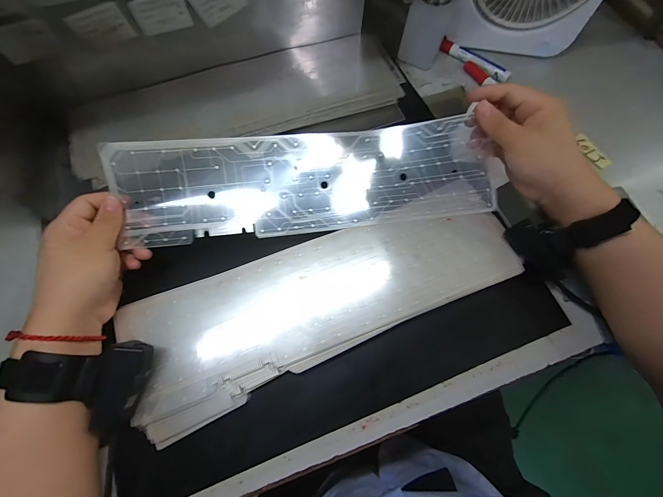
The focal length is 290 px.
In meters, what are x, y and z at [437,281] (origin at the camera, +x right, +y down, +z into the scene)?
(0.114, 0.036, 0.315)

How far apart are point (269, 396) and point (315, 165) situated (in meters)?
0.254

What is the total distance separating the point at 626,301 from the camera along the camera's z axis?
285 millimetres

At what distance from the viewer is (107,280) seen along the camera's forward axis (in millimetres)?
272

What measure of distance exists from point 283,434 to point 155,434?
117 millimetres

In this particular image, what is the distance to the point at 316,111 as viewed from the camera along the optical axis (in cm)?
40.7

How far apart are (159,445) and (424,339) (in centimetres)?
27.1

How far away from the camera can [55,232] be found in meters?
0.273

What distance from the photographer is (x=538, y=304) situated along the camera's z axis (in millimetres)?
329

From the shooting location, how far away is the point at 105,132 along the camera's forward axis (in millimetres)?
401

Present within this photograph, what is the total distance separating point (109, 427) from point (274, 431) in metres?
0.144

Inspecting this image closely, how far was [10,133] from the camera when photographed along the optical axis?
1.171ft

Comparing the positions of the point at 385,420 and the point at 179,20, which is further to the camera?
the point at 179,20

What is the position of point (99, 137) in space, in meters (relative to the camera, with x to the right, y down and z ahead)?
(-0.315, -0.151, 0.396)

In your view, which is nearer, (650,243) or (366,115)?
(650,243)

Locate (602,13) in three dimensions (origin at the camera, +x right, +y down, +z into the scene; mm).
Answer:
(463, -402, 499)

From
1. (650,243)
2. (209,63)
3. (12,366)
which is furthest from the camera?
(209,63)

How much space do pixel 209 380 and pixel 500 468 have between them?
473 millimetres

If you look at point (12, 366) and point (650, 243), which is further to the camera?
point (650, 243)

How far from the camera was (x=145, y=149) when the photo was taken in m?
0.298

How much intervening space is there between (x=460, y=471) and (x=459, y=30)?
0.668 metres

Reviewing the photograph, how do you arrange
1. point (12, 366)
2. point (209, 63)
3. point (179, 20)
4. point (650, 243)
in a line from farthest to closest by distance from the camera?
1. point (209, 63)
2. point (179, 20)
3. point (650, 243)
4. point (12, 366)

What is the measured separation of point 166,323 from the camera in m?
0.296
